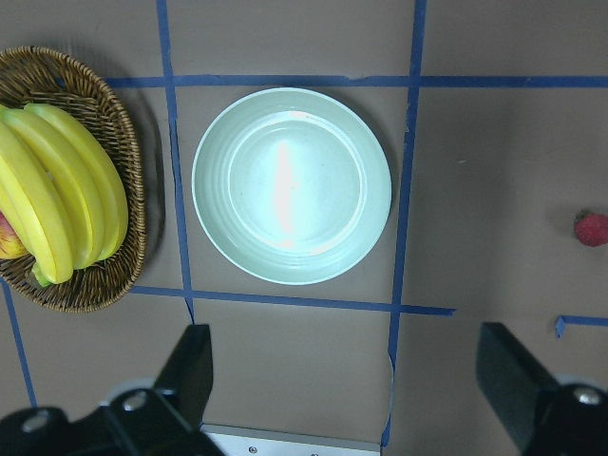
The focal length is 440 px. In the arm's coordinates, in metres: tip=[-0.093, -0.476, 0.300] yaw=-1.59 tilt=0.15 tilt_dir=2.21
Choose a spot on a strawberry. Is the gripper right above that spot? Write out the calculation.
Strawberry: pixel (590, 223)
Where the gripper would land: (365, 179)
Error right in the picture ~ 0.206 m
Error up in the picture ~ -0.038 m
Picture right, in the arm's axes = (cos(yaw), sin(yaw)) = (cos(-1.59), sin(-1.59)) = (-0.019, -1.000)
Picture up, in the arm's axes = (-sin(yaw), cos(yaw)) = (1.000, -0.019)
Move = error right * picture right + error up * picture up = 0.206 * (-0.019, -1.000) + (-0.038) * (1.000, -0.019) = (-0.042, -0.205) m
Target = tip + move = (-0.093, -0.476) + (-0.042, -0.205) = (-0.135, -0.681) m
Distance to move = sqrt((-0.042)**2 + (-0.205)**2) = 0.209 m
Lined up (within 0.02 m)? 0.209 >= 0.02, so no
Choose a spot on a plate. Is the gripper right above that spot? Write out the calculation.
Plate: pixel (292, 178)
Where the gripper would land: (365, 179)
Error right in the picture ~ -0.074 m
Error up in the picture ~ 0.000 m
Picture right, in the arm's axes = (cos(yaw), sin(yaw)) = (cos(-1.59), sin(-1.59)) = (-0.019, -1.000)
Picture up, in the arm's axes = (-sin(yaw), cos(yaw)) = (1.000, -0.019)
Move = error right * picture right + error up * picture up = -0.074 * (-0.019, -1.000) + 0.000 * (1.000, -0.019) = (0.001, 0.074) m
Target = tip + move = (-0.093, -0.476) + (0.001, 0.074) = (-0.092, -0.402) m
Distance to move = sqrt(0.001**2 + 0.074**2) = 0.074 m
Lined up (within 0.02 m)? 0.074 >= 0.02, so no
